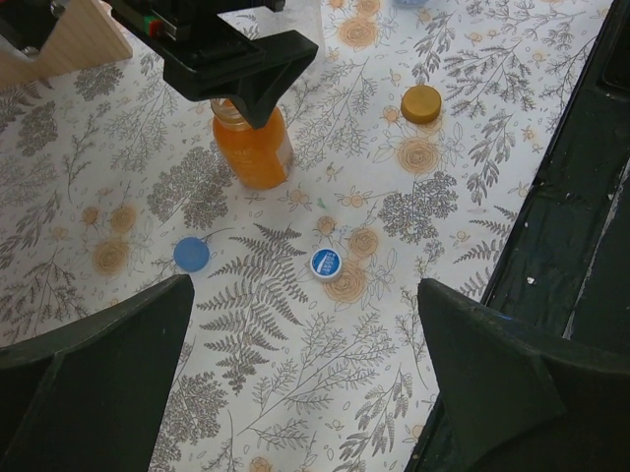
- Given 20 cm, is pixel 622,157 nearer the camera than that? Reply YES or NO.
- NO.
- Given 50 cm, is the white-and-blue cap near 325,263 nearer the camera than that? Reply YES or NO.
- YES.
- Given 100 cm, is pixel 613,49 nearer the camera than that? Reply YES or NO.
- YES.
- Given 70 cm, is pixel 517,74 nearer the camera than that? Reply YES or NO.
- YES.
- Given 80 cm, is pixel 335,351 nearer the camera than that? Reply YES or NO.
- YES.
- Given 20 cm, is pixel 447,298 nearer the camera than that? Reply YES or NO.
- YES.
